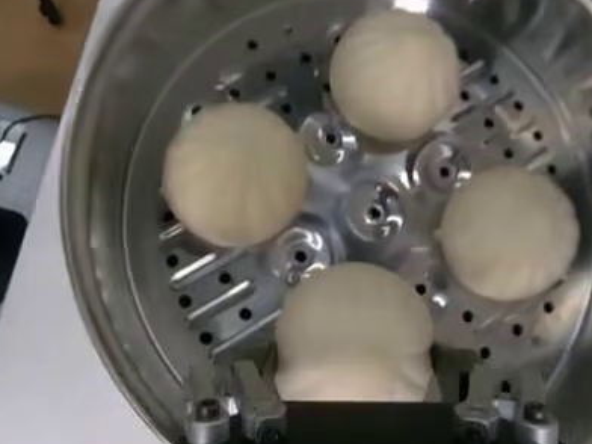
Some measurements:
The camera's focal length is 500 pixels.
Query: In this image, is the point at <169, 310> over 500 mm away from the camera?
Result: no
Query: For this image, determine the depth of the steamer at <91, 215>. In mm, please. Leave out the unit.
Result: 226
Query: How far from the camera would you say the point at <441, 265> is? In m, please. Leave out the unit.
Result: 0.282
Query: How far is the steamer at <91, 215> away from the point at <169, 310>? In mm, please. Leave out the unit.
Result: 71
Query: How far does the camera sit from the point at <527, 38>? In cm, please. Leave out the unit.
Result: 28.3
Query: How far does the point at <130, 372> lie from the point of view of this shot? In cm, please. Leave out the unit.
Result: 20.6
